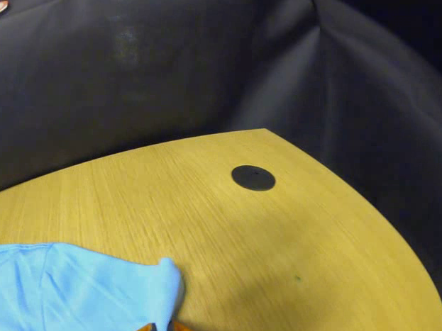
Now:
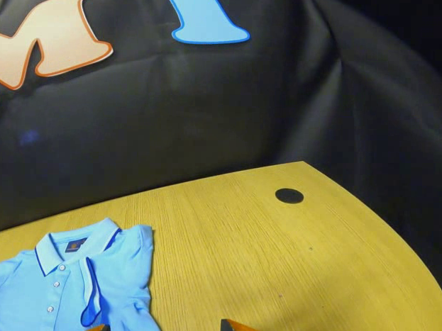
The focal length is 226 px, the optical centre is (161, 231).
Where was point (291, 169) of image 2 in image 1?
[250, 138]
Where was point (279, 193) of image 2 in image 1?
[236, 173]
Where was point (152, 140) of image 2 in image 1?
[39, 101]
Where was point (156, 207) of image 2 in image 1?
[43, 201]
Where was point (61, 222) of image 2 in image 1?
out of view
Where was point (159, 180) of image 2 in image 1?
[54, 159]
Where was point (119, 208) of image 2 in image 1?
out of view
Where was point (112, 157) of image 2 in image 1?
out of view
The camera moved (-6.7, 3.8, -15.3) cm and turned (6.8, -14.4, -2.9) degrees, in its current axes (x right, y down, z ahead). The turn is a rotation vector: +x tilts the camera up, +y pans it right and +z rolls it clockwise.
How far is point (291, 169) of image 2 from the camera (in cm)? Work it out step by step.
Same point in image 1: (250, 138)
Lens distortion: too large to triangulate
Depth: about 46.7 cm
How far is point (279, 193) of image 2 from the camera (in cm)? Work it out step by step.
Same point in image 1: (236, 173)
Lens distortion: too large to triangulate
Depth: about 39.7 cm
